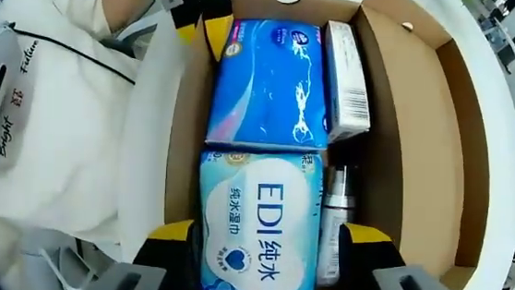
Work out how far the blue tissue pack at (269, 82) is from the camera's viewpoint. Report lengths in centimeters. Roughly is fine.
16 cm
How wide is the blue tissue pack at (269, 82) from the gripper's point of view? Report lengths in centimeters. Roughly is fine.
10 cm
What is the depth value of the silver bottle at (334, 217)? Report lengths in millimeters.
157 mm
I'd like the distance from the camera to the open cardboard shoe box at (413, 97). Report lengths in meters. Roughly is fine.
0.13 m
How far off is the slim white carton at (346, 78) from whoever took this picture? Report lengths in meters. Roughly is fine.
0.15 m
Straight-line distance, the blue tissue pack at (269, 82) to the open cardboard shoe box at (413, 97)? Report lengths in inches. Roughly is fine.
5 in
